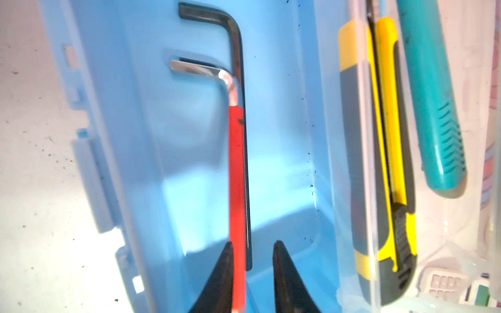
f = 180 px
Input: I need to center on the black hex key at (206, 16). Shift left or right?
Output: left
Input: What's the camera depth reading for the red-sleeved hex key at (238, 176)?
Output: roughly 12.1 centimeters
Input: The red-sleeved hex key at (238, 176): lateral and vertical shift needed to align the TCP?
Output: 0.9 centimeters to the left and 2.0 centimeters up
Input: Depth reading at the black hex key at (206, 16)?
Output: roughly 12.9 centimeters
